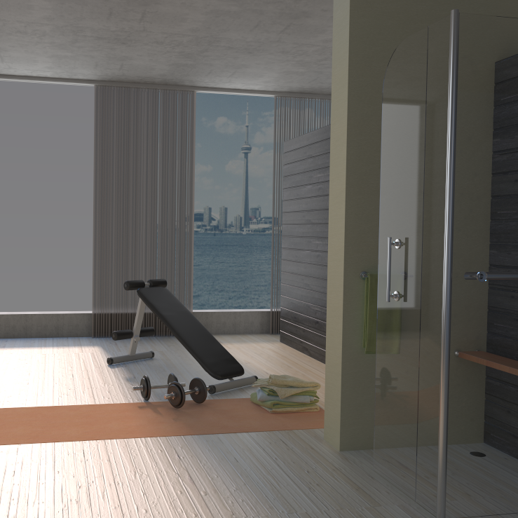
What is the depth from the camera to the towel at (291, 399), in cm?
424.0
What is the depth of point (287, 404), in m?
4.179
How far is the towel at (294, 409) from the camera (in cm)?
421.7
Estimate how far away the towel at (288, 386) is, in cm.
425.3
